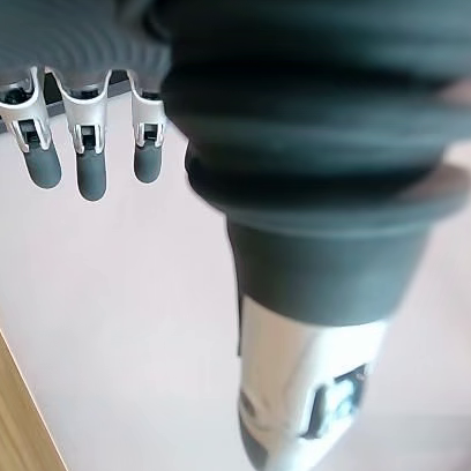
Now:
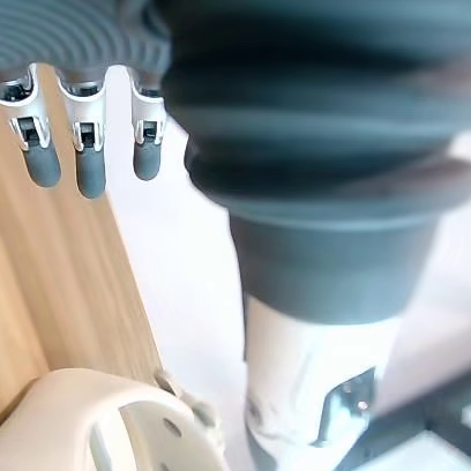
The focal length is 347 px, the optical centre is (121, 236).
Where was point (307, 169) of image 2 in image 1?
on the gripper
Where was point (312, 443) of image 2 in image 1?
on the gripper
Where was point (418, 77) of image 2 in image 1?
on the gripper
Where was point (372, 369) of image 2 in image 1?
on the gripper
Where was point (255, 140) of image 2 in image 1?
on the gripper
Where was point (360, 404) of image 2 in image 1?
on the gripper
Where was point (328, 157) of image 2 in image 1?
on the gripper
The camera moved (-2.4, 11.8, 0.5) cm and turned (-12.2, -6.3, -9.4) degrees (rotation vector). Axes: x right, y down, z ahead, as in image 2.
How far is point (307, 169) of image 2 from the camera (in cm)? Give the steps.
Match in image 1: it moves with the camera, so can't triangulate
Estimated depth ≈ 4.2 cm
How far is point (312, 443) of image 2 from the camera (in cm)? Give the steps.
Match in image 1: it moves with the camera, so can't triangulate
Estimated depth ≈ 7.3 cm
